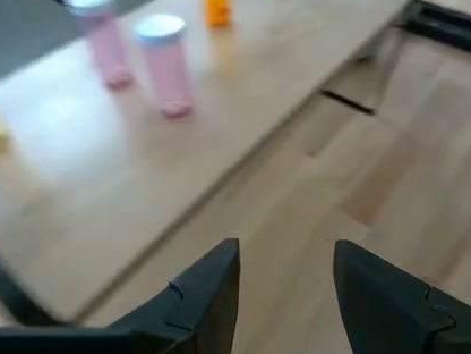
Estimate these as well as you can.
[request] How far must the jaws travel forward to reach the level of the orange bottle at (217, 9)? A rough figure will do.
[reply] about 25 cm
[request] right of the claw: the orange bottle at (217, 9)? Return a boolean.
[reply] false
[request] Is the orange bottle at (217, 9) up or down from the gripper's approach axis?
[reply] up
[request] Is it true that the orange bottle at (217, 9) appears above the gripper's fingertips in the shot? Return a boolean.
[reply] true
